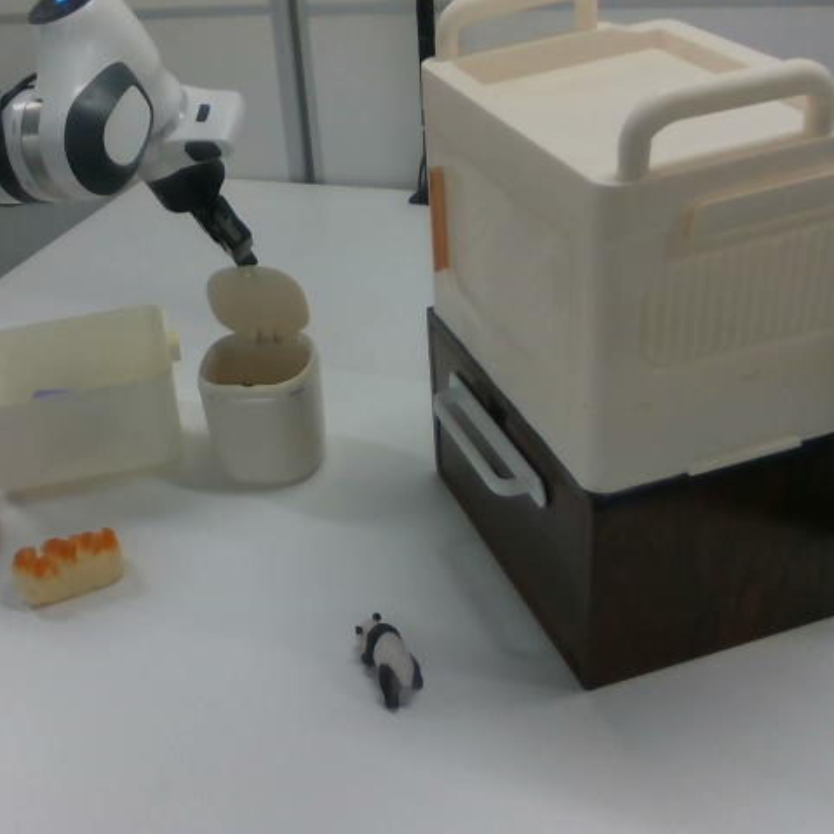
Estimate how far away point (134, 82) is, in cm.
89.8
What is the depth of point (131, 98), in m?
0.889
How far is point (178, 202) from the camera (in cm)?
103.4
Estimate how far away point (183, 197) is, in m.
1.028
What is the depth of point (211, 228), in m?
1.085
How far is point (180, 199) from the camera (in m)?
1.030
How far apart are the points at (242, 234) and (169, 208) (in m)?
0.077
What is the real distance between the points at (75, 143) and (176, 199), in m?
0.184
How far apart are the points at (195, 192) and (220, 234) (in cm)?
8.0
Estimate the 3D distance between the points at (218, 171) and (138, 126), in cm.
15.1
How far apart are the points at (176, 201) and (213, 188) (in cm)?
3.8
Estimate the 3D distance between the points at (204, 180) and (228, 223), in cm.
5.2
